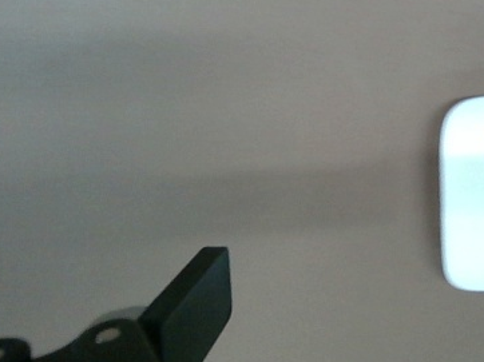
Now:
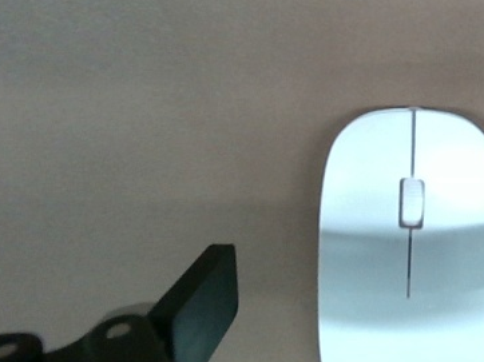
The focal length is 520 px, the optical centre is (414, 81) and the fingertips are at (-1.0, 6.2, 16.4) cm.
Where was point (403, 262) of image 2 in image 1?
out of view
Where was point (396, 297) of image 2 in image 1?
out of view
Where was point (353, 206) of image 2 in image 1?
[460, 158]
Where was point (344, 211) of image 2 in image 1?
[456, 161]
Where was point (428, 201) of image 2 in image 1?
out of view
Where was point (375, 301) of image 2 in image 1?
[478, 212]
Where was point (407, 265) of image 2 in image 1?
out of view
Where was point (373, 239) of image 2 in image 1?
[474, 177]
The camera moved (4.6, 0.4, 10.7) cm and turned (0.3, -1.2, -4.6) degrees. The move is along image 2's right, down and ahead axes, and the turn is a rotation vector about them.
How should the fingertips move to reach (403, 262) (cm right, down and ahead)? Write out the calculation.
In image 1: out of view, so can't triangulate
Depth ≈ 15.8 cm
Right of the camera = (x - centre x) · depth / focal length = (403 - 414) · 15.8 / 520 = -0.3 cm
Down from the camera = (y - centre y) · depth / focal length = (262 - 81) · 15.8 / 520 = 5.5 cm
Offset = (right, down, depth) - fingertips = (-0.3, 5.5, 15.8) - (-1.0, 6.2, 16.4) = (0.7, -0.7, -0.6) cm
Between the fingers? yes
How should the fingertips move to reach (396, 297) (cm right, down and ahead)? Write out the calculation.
In image 1: out of view, so can't triangulate
Depth ≈ 16.1 cm
Right of the camera = (x - centre x) · depth / focal length = (396 - 414) · 16.1 / 520 = -0.6 cm
Down from the camera = (y - centre y) · depth / focal length = (297 - 81) · 16.1 / 520 = 6.7 cm
Offset = (right, down, depth) - fingertips = (-0.6, 6.7, 16.1) - (-1.0, 6.2, 16.4) = (0.4, 0.5, -0.3) cm
Between the fingers? yes
